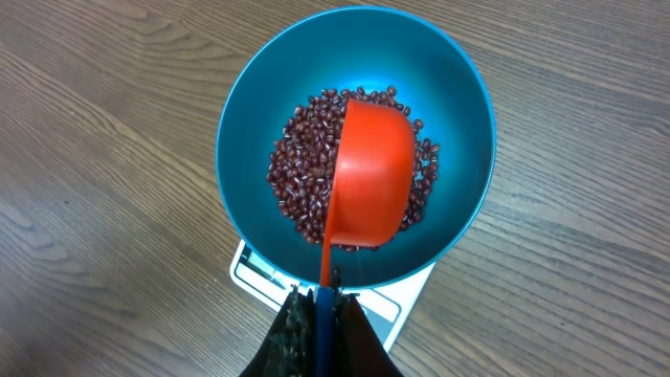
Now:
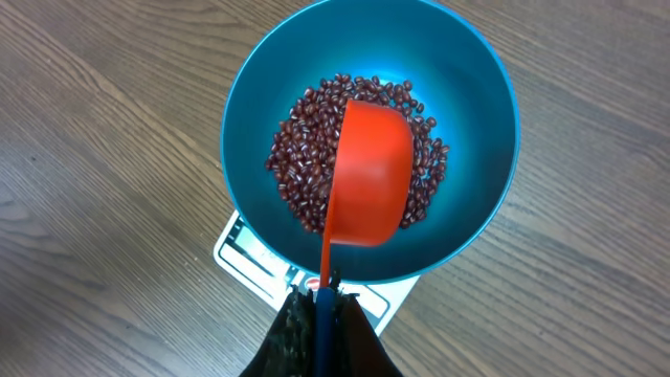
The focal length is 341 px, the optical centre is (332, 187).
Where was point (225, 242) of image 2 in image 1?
[239, 261]
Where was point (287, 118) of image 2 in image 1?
[281, 138]
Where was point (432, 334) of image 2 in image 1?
[450, 334]
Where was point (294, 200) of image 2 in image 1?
[295, 215]
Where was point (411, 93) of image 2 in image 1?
[396, 98]
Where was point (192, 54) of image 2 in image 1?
[193, 89]
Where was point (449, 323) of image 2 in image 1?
[465, 321]
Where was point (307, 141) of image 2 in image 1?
[300, 157]
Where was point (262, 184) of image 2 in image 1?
[262, 203]
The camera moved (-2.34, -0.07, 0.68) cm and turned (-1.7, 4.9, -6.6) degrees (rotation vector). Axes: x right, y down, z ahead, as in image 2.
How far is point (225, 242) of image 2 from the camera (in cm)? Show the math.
In image 1: (239, 261)
Lens distortion: small
Corrected for the turn = (239, 261) rotated by (1.7, -4.9, 6.6) degrees = (200, 239)
Shift in x = 200 - 225 = -25 px
Pixels from centre = 200 - 332 = -132 px
Depth = (focal length · move right - pixels from centre · move ahead) / shift = (341 · (-2.34) - (-132) · 0.68) / (-25) = (-797.94 - (-89.76)) / (-25) = -708.18 / (-25) = 28.3 cm
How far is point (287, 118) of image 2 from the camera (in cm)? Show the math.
In image 1: (281, 138)
Lens distortion: small
Corrected for the turn = (281, 138) rotated by (1.7, -4.9, 6.6) degrees = (257, 119)
Shift in x = 257 - 287 = -30 px
Pixels from centre = 257 - 332 = -75 px
Depth = (focal length · move right - pixels from centre · move ahead) / shift = (341 · (-2.34) - (-75) · 0.68) / (-30) = (-797.94 - (-51)) / (-30) = -746.94 / (-30) = 24.9 cm
